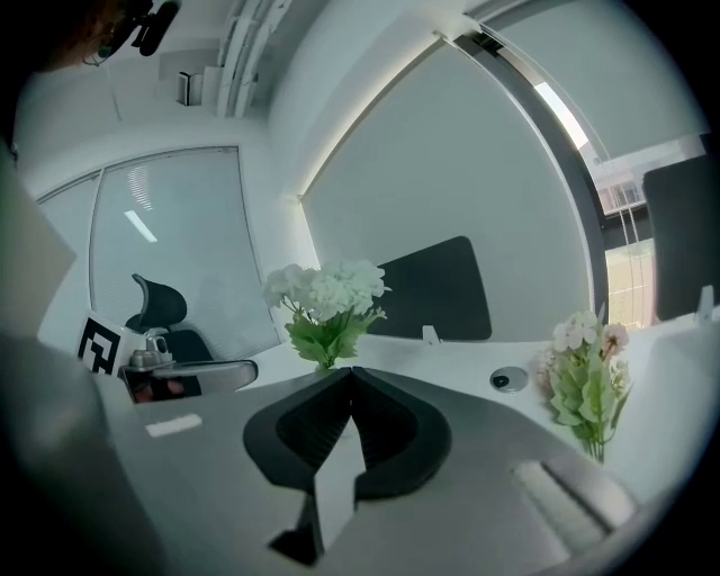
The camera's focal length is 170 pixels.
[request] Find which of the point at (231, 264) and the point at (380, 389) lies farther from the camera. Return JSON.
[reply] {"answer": "point at (231, 264)"}
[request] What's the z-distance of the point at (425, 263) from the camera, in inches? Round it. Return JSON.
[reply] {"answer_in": 15}
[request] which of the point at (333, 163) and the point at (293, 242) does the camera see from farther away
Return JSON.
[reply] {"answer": "point at (293, 242)"}
